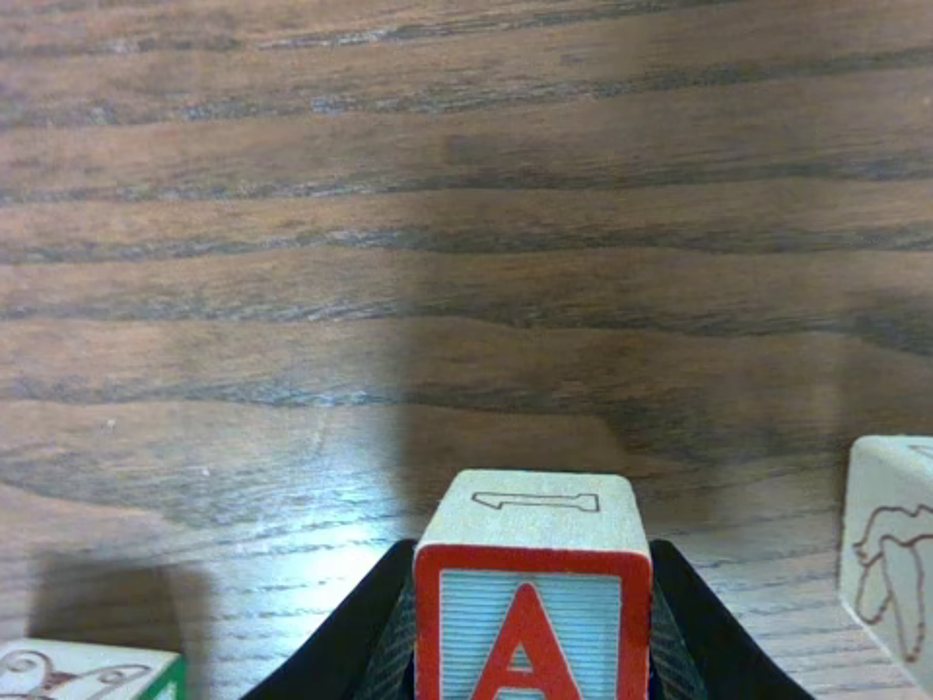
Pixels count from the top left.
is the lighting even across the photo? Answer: no, there's a bright glare toward the lower left and some soft shadows elsewhere.
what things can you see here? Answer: three toy blocks, black gripper fingers and a wooden surface
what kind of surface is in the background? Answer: dark brown wood grain
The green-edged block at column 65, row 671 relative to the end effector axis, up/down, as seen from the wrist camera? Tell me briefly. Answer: Target offset 0.8 inches down.
